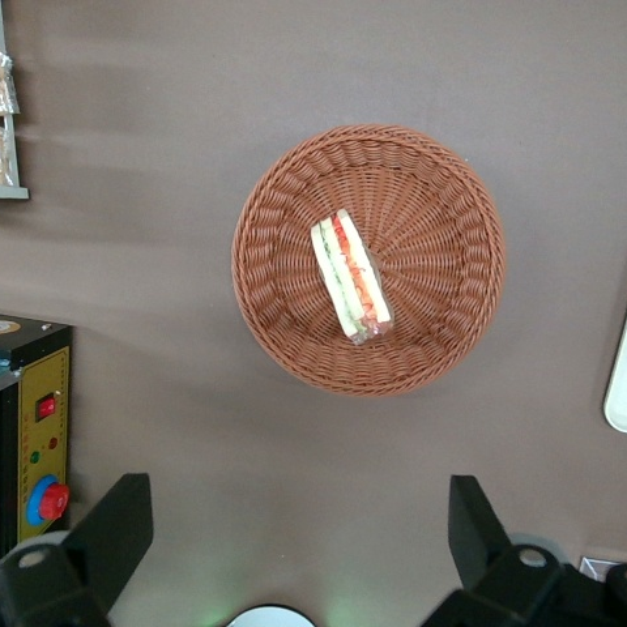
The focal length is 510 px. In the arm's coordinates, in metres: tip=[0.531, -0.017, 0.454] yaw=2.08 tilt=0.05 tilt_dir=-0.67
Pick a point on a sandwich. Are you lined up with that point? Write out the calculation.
Sandwich: at (352, 278)
Where the gripper would land: (342, 310)
Error right in the picture ≈ 0.009 m
Error up in the picture ≈ 0.028 m
Picture right, in the arm's axes = (cos(yaw), sin(yaw)) = (cos(2.08), sin(2.08)) = (-0.487, 0.873)
Picture up, in the arm's axes = (-sin(yaw), cos(yaw)) = (-0.873, -0.487)
Move = error right × picture right + error up × picture up = 0.009 × (-0.487, 0.873) + 0.028 × (-0.873, -0.487) = (-0.029, -0.006) m
New position = tip + move = (0.531, -0.017) + (-0.029, -0.006) = (0.502, -0.023) m
Length of the move = √((-0.029)² + (-0.006)²) = 0.030 m
Lined up (within 0.02 m)? 0.030 ≥ 0.02, so no
